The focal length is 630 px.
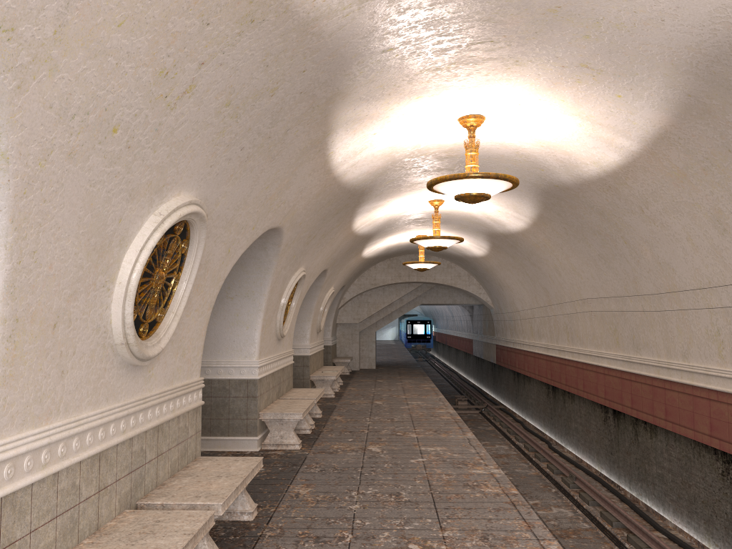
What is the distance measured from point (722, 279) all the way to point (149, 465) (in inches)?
237

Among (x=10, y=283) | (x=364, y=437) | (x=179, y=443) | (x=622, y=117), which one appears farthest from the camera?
(x=364, y=437)

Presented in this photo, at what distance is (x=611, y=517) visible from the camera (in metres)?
8.75

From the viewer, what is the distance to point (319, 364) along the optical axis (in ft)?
55.7

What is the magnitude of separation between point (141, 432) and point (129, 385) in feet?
1.33

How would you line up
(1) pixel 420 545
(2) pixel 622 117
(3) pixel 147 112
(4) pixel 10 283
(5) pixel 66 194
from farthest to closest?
(2) pixel 622 117
(1) pixel 420 545
(3) pixel 147 112
(5) pixel 66 194
(4) pixel 10 283

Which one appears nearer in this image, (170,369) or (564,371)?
(170,369)

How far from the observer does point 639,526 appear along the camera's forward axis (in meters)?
7.99

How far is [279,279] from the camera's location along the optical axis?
9.07 metres

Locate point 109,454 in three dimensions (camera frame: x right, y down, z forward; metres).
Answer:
(-1.62, 1.14, 4.02)

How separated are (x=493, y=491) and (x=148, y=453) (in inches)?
143

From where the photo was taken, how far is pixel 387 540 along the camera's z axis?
16.8 ft

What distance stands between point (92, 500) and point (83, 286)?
1.33 m

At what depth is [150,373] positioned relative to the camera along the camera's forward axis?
470cm

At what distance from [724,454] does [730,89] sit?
4.55 meters

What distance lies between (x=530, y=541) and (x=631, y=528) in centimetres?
396

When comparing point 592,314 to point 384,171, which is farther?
point 592,314

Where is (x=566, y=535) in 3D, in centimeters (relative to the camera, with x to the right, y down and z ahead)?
(273, 355, 862)

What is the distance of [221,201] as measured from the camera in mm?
5074

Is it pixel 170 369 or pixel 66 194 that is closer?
pixel 66 194

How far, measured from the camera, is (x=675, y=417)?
837 cm

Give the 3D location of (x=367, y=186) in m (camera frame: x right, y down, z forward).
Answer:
(0.02, -1.26, 9.12)

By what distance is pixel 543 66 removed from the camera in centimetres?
554
